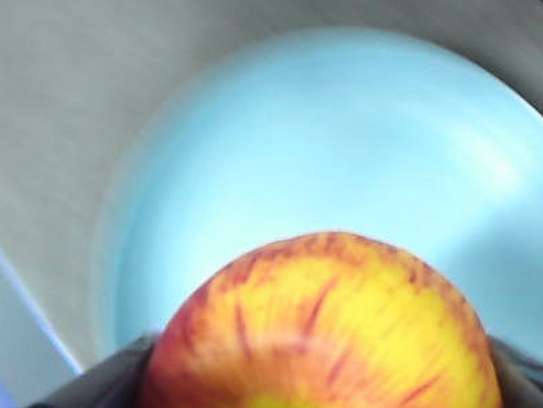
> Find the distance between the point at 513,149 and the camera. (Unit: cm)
23.0 centimeters
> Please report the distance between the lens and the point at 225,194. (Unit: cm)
26.8 centimeters
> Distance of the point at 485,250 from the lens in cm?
23.4 centimeters
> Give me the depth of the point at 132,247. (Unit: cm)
26.2 centimeters
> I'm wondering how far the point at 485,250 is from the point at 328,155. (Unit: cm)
7.6 centimeters
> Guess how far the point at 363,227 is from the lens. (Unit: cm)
25.0 centimeters
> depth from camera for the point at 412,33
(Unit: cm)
26.5 centimeters
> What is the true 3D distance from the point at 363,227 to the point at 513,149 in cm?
6.6 centimeters
